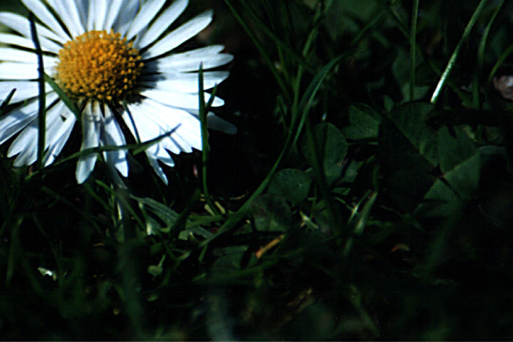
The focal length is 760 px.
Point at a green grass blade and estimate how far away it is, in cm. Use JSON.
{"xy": [284, 150], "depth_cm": 6.4}
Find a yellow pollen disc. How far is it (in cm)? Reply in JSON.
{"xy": [98, 66], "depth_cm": 7.1}
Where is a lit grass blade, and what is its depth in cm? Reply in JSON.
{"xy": [416, 15], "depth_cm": 6.9}
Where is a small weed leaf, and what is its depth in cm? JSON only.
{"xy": [407, 154], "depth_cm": 6.3}
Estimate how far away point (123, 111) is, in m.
0.07
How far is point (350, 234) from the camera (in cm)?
5.8
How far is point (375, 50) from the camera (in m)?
0.08
